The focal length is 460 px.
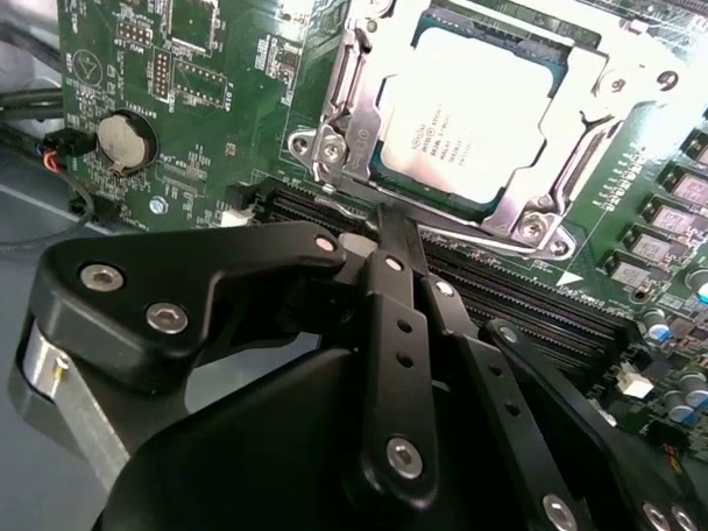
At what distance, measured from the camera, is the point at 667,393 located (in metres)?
0.169

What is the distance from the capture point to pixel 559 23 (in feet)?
0.395

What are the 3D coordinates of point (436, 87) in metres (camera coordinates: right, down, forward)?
(0.024, -0.051, 0.132)

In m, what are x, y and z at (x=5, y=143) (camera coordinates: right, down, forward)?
(-0.163, -0.057, 0.214)

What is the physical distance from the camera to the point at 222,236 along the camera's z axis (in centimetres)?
9.5

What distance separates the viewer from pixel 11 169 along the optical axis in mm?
208

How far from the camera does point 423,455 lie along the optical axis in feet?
0.210

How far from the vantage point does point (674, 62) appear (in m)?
0.120

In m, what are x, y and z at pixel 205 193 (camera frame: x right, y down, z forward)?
(-0.058, -0.028, 0.180)

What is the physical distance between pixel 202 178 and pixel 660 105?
15.2cm

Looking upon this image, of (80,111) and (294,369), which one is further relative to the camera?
(80,111)

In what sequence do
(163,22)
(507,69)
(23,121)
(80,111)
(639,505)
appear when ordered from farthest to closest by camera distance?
(23,121), (80,111), (163,22), (507,69), (639,505)

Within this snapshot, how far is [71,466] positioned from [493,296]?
0.455ft

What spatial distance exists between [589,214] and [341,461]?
11.9 cm

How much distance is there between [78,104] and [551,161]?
17.1 centimetres

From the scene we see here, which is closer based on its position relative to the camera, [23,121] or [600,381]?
[600,381]

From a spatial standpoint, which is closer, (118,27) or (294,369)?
(294,369)

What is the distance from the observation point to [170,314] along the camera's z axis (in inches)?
2.81

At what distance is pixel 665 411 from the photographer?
17.4cm

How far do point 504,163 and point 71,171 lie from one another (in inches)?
6.82

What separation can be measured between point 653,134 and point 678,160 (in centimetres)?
1.1

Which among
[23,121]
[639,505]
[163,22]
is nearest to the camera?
[639,505]

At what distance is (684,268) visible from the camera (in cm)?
14.6
